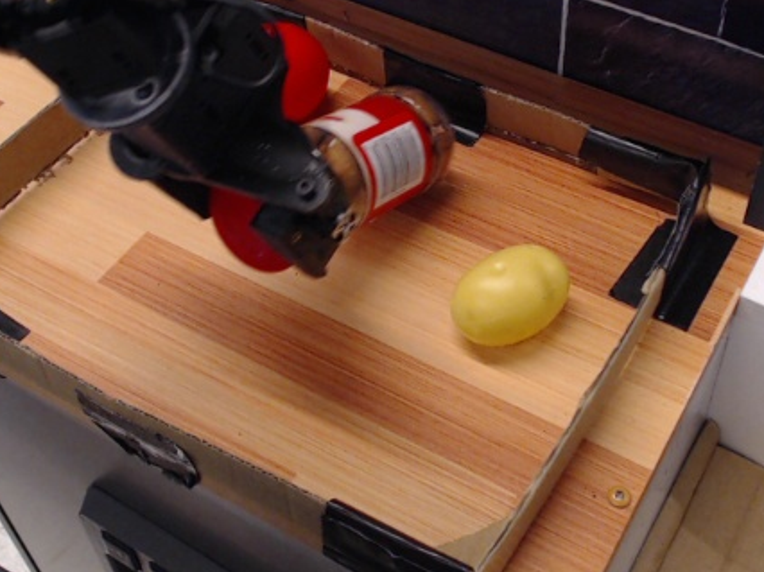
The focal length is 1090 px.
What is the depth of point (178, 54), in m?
0.29
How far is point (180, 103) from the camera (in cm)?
30.2
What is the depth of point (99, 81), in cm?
28.5
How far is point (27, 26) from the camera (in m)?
0.26
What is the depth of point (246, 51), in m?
0.32
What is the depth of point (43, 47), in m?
0.27
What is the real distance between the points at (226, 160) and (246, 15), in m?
0.04
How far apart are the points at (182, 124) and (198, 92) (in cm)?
1.0
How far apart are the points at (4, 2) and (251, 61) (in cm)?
7.6
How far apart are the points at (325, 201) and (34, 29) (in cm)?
9.4
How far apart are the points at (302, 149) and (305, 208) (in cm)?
1.9
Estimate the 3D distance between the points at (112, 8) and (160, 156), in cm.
7.8
